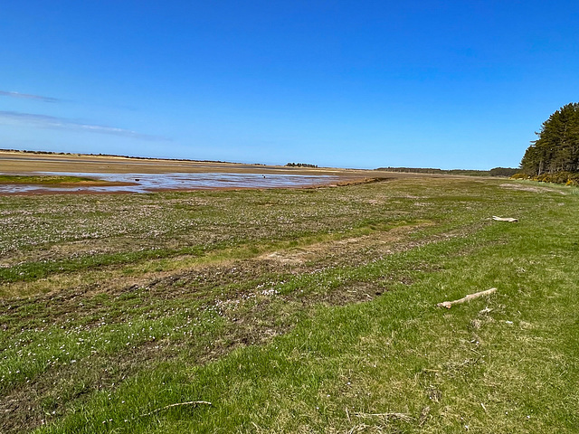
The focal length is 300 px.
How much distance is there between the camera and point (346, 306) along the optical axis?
1155 cm

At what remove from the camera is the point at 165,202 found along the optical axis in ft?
144

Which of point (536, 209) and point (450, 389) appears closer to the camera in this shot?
point (450, 389)

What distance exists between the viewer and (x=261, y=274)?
637 inches

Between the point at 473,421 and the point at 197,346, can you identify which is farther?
the point at 197,346

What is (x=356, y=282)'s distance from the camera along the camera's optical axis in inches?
566

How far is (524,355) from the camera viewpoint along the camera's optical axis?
762 cm

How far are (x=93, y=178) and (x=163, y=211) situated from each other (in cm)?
5337

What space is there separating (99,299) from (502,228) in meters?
30.5

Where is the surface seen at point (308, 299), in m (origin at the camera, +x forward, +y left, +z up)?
(12.47, -0.78, -3.47)

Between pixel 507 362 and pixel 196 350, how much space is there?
821 centimetres

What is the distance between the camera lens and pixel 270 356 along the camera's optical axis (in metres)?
8.08

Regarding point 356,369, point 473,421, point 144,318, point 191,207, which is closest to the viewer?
point 473,421

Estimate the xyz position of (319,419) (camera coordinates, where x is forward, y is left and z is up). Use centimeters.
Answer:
(579, -59, -394)

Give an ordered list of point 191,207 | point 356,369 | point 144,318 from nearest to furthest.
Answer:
point 356,369 < point 144,318 < point 191,207

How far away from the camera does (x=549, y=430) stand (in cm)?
538

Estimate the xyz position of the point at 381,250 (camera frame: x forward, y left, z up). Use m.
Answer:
(21.09, -6.52, -2.34)

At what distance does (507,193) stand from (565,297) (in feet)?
215

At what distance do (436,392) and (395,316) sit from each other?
12.9 feet

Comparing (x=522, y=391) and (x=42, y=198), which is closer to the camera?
(x=522, y=391)

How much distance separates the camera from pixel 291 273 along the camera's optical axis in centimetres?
1636

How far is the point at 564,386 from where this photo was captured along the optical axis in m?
6.43

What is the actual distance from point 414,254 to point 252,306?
1198 cm
